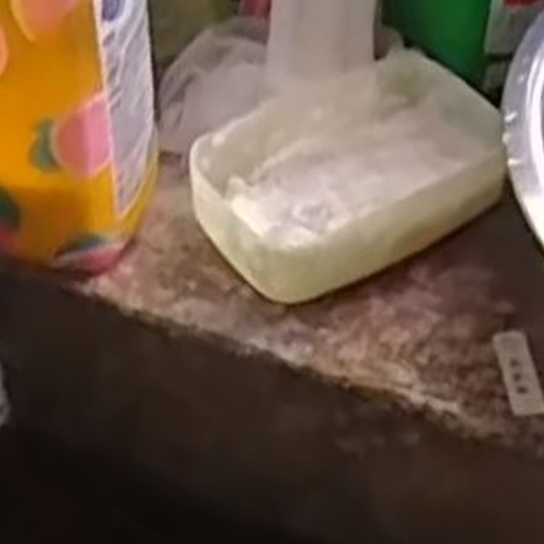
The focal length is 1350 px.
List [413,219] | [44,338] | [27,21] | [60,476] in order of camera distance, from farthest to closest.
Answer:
[60,476] > [44,338] > [413,219] > [27,21]

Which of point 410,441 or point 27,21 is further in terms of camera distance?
point 410,441

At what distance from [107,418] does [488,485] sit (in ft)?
0.700

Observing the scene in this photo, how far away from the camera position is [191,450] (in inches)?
27.72

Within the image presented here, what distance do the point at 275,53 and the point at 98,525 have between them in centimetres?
28.3

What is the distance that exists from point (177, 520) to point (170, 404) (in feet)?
0.277

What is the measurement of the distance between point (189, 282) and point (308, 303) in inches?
2.22

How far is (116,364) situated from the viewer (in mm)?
685

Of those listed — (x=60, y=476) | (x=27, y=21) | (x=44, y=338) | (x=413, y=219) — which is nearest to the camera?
(x=27, y=21)

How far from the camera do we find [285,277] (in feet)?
1.945

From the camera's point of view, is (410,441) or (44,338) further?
(44,338)

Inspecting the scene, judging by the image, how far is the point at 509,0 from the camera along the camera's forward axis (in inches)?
26.20

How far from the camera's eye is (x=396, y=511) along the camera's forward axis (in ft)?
2.195

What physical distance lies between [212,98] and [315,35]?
0.207 feet

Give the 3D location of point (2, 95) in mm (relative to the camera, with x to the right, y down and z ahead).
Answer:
(-111, -73, 558)

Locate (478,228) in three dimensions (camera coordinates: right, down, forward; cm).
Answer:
(9.8, -2.1, 63.9)

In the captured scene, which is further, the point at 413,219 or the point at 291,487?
the point at 291,487

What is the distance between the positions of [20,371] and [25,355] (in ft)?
0.059

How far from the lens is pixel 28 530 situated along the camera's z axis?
0.784 metres

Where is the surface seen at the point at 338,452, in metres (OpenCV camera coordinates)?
(0.032, 0.086, 0.649)

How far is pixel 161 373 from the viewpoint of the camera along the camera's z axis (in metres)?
0.672

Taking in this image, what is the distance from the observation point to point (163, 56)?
0.678 metres

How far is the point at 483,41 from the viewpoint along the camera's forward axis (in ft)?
2.203
